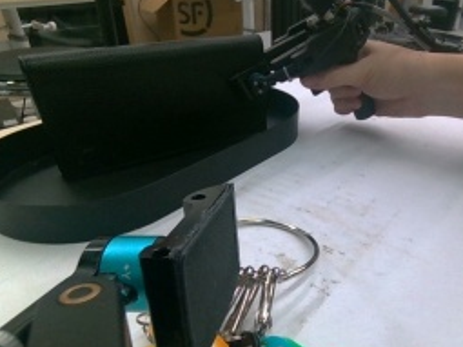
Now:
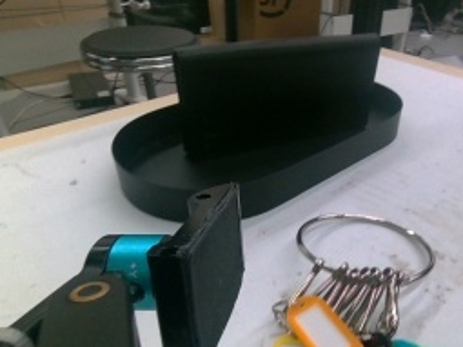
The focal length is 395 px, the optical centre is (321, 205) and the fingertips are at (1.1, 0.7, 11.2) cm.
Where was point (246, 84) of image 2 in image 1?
[118, 93]
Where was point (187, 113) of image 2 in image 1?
[52, 128]
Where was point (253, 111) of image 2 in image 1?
[131, 122]
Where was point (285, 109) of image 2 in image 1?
[171, 118]
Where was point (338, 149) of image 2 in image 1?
[228, 154]
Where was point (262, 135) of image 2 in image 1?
[147, 146]
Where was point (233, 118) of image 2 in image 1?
[109, 131]
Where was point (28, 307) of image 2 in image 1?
out of view
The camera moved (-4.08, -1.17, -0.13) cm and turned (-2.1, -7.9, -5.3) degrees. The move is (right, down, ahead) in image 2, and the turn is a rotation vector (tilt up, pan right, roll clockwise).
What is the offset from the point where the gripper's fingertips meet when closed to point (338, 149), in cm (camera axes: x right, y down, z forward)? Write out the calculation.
In image 1: (228, 154)
Lens distortion: small
Corrected for the turn = (228, 154) rotated by (2.1, 7.9, 5.3) degrees = (289, 135)
Parallax in x = 289 − 338 = -49 px
Pixels from centre = 289 − 321 = -32 px
Depth = (focal length × move right − pixels from centre × move ahead) / parallax = (395 × (-4.08) − (-32) × (-0.13)) / (-49) = (-1611.6 − 4.16) / (-49) = -1615.76 / (-49) = 33.0 cm
Right of the camera = (x − centre x) × depth / focal length = (338 − 321) × 33.0 / 395 = 1.4 cm
Down from the camera = (y − centre y) × depth / focal length = (149 − 205) × 33.0 / 395 = -4.7 cm
From the fingertips = (right, down, depth) − fingertips = (1.4, -4.7, 33.0) − (1.1, 0.7, 11.2) = (0.3, -5.4, 21.8) cm
Between the fingers? no
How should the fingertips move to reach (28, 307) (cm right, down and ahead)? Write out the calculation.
In image 1: out of view, so can't triangulate
Estimated depth ≈ 21.0 cm
Right of the camera ≈ -15.8 cm
Down from the camera ≈ 5.5 cm
From the fingertips = (right, down, depth) − fingertips = (-15.8, 5.5, 21.0) − (1.1, 0.7, 11.2) = (-16.9, 4.8, 9.8) cm
Between the fingers? no
